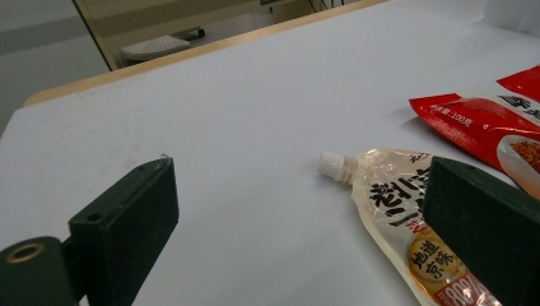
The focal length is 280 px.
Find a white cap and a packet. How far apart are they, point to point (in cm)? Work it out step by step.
White cap: pixel (330, 161), depth: about 20.1 cm
Packet: pixel (387, 174), depth: about 20.6 cm
Gap across the image: about 4.5 cm
Depth gap = 20.6 - 20.1 = 0.5 cm
Total distance = sqrt(gap across the image^2 + depth gap^2) = sqrt(4.5^2 + 0.5^2) = 4.5 cm
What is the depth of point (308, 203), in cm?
20.2
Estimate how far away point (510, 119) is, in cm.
21.0
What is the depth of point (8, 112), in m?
1.14
